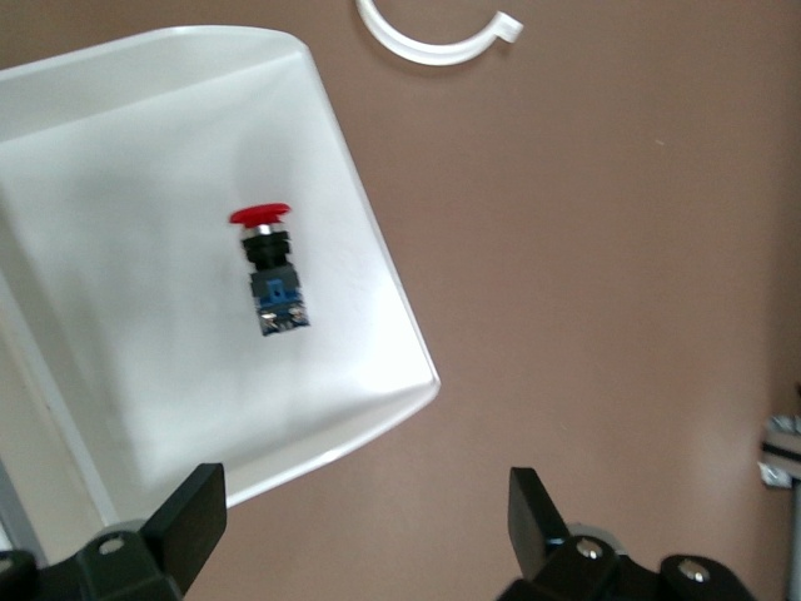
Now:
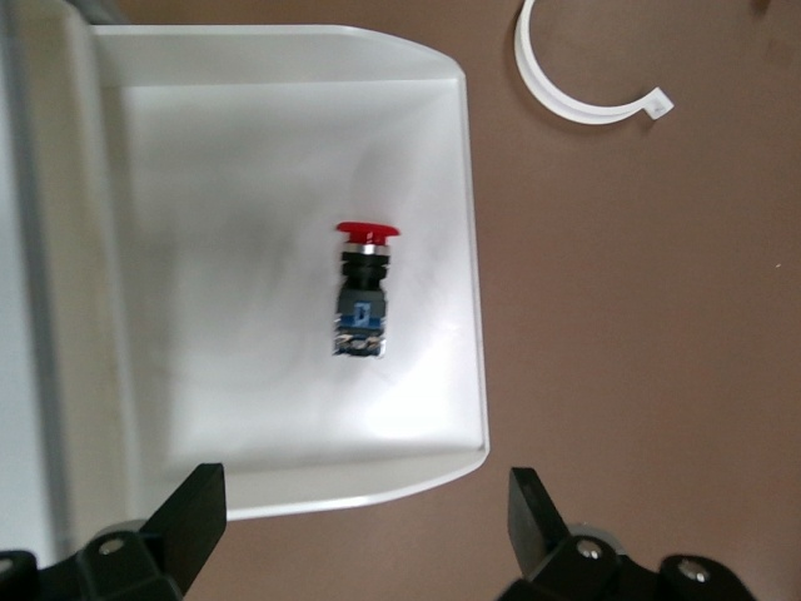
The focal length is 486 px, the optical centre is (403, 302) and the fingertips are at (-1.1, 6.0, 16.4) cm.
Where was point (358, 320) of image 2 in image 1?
[275, 298]
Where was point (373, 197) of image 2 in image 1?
[256, 183]
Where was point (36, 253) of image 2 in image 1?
out of view
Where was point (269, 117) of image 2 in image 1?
[133, 136]
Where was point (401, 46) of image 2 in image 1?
[235, 34]
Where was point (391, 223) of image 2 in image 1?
[278, 201]
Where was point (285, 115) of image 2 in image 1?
[148, 131]
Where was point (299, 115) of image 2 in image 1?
[162, 127]
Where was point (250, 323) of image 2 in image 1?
[179, 334]
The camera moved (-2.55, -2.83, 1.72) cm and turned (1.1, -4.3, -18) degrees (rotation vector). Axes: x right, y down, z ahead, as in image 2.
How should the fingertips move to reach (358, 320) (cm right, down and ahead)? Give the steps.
Same point in image 1: (275, 298)
Lens distortion: small
With the camera's turn undone = (275, 298) rotated by (-1.1, 4.3, 18) degrees = (319, 274)
Shift in y = 274 - 320 = -46 px
Pixels from centre = 274 - 302 = -28 px
Depth = (focal length * move down - pixels from centre * move ahead) / shift = (486 * (-2.83) - (-28) * 1.72) / (-46) = (-1375.38 - (-48.16)) / (-46) = -1327.22 / (-46) = 28.9 cm
Right of the camera = (x - centre x) * depth / focal length = (358 - 403) * 28.9 / 486 = -2.7 cm
Down from the camera = (y - centre y) * depth / focal length = (320 - 302) * 28.9 / 486 = 1.1 cm
From the fingertips = (right, down, depth) - fingertips = (-2.7, 1.1, 28.9) - (-1.1, 6.0, 16.4) = (-1.6, -4.9, 12.5) cm
Between the fingers? no
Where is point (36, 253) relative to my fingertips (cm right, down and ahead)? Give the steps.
Same point in image 1: out of view, so can't triangulate
Estimated depth ~ 22.2 cm
Right of the camera ~ -17.0 cm
Down from the camera ~ -2.3 cm
From the fingertips = (right, down, depth) - fingertips = (-17.0, -2.3, 22.2) - (-1.1, 6.0, 16.4) = (-15.9, -8.3, 5.8) cm
Between the fingers? no
